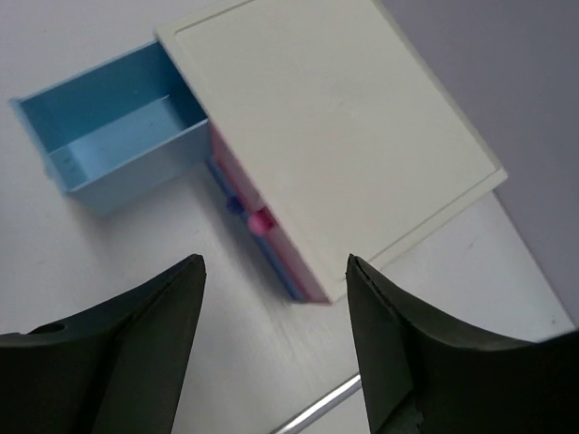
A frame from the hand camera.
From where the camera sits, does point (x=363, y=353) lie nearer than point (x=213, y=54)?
Yes
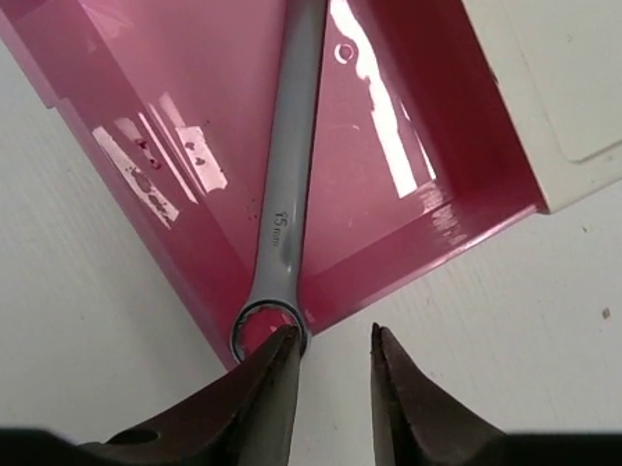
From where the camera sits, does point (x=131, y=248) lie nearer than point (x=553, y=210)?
No
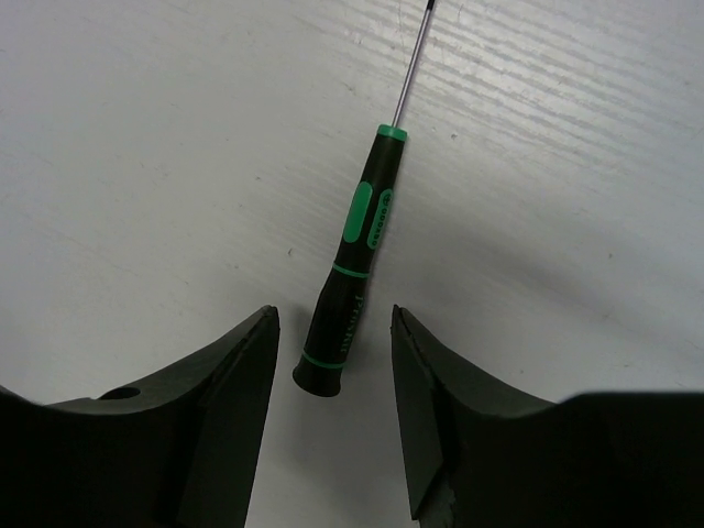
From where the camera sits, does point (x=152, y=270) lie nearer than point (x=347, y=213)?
No
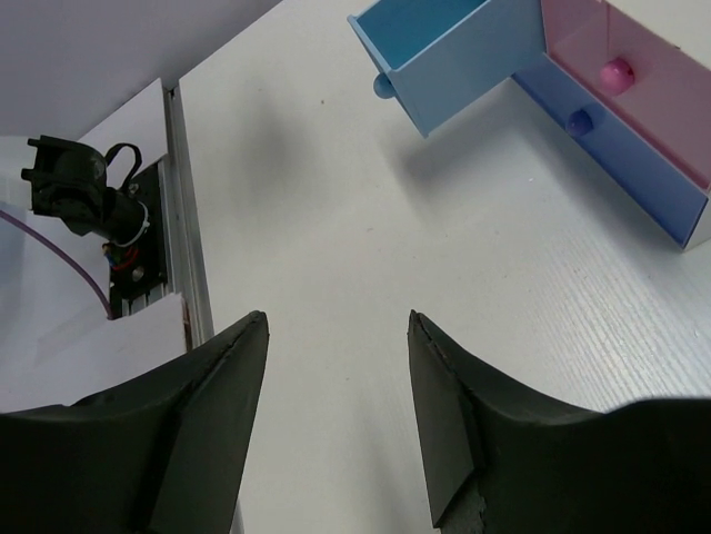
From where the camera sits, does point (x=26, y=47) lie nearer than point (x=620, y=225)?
No
